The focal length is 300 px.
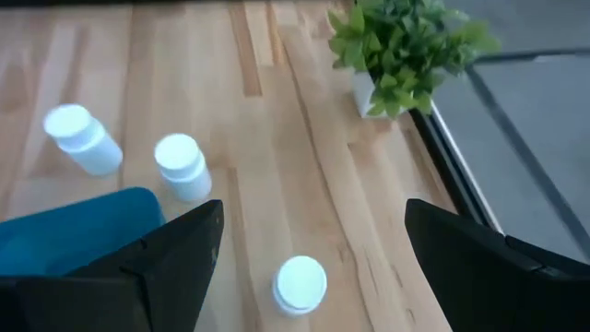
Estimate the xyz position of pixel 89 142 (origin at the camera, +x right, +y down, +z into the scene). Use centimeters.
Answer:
(-18.7, -2.1, 27.2)

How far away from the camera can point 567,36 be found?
7.165 ft

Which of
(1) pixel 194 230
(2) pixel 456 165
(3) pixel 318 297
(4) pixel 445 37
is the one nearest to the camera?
(1) pixel 194 230

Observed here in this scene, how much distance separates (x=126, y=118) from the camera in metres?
0.348

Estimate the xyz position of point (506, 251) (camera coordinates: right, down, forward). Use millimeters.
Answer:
(48, 19, 67)

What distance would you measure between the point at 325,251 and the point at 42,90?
38.1 centimetres

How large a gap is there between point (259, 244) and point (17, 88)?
34.6cm

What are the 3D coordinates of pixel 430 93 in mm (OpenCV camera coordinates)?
(127, -67, 278)

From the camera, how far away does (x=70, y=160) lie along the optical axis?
31.6 cm

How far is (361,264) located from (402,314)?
2.18 inches

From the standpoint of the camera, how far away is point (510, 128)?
5.566ft

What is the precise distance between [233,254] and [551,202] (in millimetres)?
1801

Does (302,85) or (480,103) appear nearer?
(302,85)

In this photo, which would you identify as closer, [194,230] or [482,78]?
[194,230]

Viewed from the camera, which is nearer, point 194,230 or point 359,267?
point 194,230

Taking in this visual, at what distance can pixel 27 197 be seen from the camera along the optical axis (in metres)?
0.292

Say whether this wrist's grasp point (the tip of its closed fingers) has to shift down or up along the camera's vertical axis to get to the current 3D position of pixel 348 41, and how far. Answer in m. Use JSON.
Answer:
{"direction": "up", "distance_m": 0.136}

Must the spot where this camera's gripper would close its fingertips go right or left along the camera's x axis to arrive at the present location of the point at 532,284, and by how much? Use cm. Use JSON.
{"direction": "right", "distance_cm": 3.6}

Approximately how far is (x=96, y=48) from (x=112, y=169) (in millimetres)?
198

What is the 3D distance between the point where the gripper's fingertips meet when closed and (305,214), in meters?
0.205

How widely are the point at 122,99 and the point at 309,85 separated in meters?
0.234

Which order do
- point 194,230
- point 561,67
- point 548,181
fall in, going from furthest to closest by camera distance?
point 561,67 → point 548,181 → point 194,230

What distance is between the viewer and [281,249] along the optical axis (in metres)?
0.292

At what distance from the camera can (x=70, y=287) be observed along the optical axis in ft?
0.139

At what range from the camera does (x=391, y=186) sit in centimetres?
33.7

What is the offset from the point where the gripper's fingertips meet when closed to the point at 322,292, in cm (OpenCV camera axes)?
(0.9, 7.1, 10.1)

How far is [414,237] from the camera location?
4.01 inches
